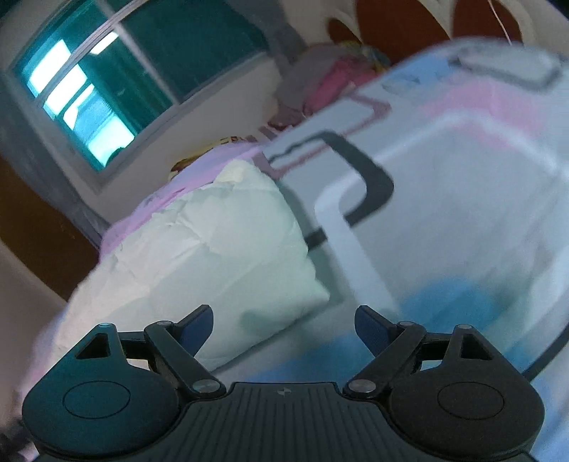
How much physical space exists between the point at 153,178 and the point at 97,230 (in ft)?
1.863

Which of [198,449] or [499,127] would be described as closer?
[198,449]

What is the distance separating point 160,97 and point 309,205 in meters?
1.673

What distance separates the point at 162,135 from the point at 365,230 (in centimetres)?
169.6

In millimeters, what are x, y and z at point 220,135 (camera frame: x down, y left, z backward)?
(-716, 427, -1593)

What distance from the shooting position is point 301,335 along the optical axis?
18.5cm

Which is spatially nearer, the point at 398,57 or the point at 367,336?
the point at 367,336

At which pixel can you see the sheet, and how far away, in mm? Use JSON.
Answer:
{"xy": [462, 213], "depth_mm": 173}

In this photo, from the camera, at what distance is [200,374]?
6.1 cm

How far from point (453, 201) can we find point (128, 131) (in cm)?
188.9

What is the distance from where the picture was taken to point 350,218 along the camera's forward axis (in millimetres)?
238

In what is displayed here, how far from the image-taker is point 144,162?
1.533 m

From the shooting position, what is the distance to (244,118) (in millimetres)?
1578

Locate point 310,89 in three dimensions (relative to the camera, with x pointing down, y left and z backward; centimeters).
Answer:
(-73.4, -11.8, -108.9)

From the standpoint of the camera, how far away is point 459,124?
0.237 meters

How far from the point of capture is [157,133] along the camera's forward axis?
58.54 inches

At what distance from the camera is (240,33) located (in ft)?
4.258

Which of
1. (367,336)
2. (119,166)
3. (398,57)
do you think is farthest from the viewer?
(119,166)
